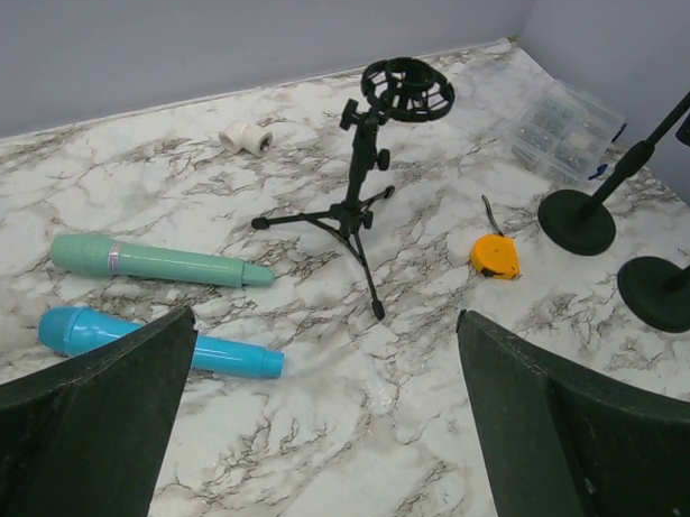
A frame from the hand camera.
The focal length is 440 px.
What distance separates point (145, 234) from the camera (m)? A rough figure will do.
0.53 m

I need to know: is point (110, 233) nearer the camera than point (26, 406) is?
no

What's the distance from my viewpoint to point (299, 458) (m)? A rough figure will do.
0.42 m

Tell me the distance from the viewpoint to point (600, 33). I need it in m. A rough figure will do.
0.77 m

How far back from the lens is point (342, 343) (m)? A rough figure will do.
0.49 m

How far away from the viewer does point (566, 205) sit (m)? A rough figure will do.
0.63 m

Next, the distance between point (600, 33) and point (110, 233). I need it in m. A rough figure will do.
0.85 m

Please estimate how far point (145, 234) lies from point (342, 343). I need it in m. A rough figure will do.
0.27 m

